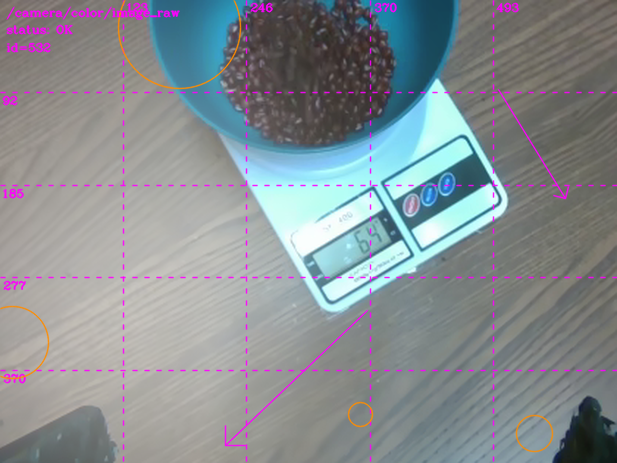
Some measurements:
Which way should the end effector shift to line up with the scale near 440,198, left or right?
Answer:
right
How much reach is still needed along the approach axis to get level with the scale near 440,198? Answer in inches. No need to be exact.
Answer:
around 10in
